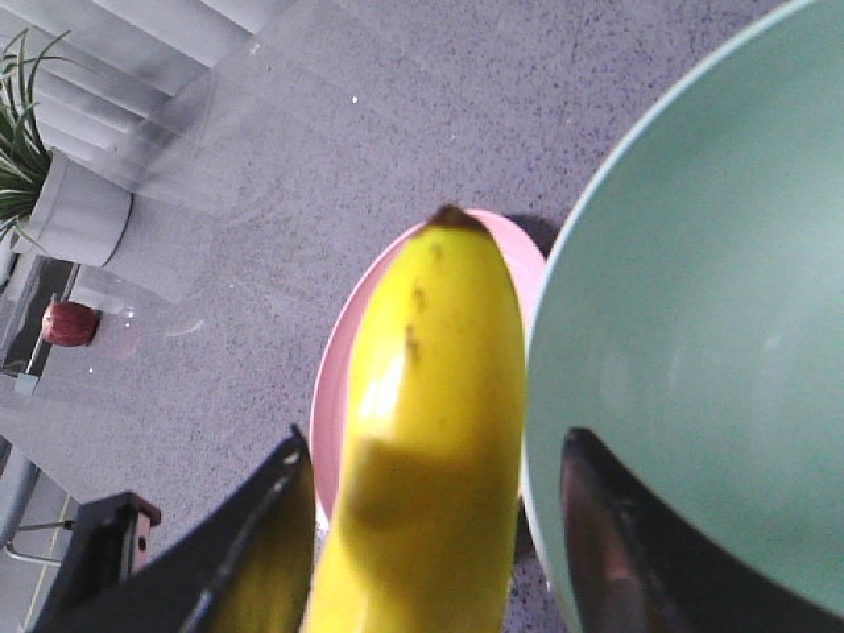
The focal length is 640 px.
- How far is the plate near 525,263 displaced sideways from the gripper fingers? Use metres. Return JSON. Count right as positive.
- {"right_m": 0.052}
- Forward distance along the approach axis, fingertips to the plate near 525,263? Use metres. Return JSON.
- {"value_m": 0.212}
